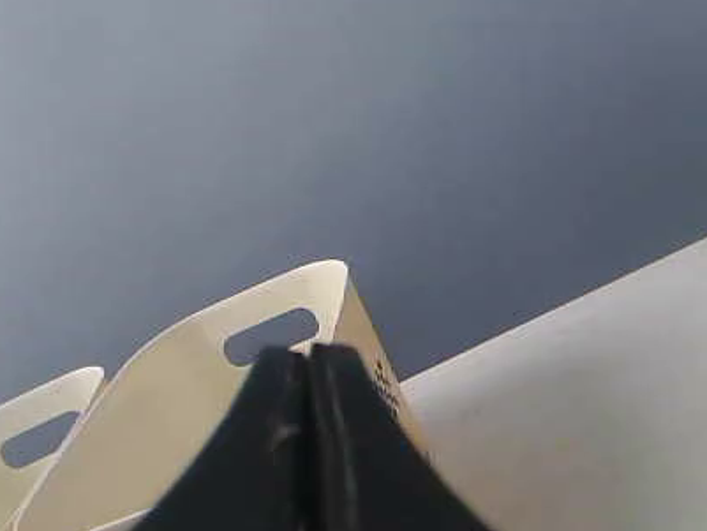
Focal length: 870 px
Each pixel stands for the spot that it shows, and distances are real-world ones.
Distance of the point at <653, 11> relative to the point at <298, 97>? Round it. Approximately 40 cm.
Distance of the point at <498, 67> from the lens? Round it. Approximately 96 cm.
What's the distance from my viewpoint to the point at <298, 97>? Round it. Approximately 96 cm.
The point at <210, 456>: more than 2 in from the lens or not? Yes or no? Yes.
